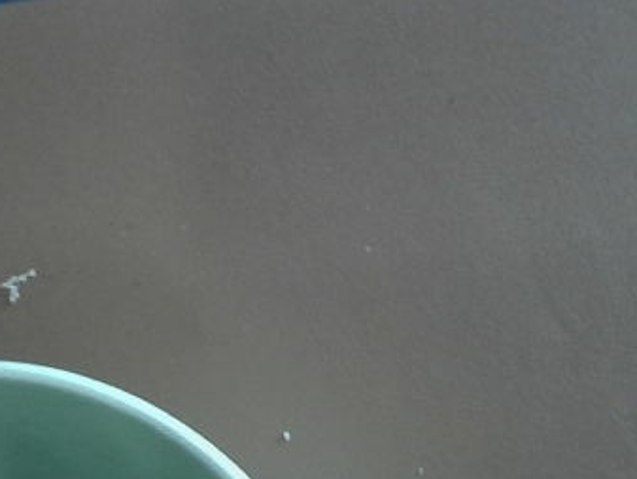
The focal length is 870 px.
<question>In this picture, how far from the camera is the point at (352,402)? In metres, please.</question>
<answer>~0.194 metres</answer>
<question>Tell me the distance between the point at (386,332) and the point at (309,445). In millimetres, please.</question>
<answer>~31 millimetres</answer>
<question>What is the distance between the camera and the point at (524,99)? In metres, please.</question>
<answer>~0.200 metres</answer>
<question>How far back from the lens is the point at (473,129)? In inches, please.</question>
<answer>~7.9 inches</answer>
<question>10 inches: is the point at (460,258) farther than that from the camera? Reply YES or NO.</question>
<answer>NO</answer>
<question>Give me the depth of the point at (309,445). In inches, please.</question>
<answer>~7.6 inches</answer>
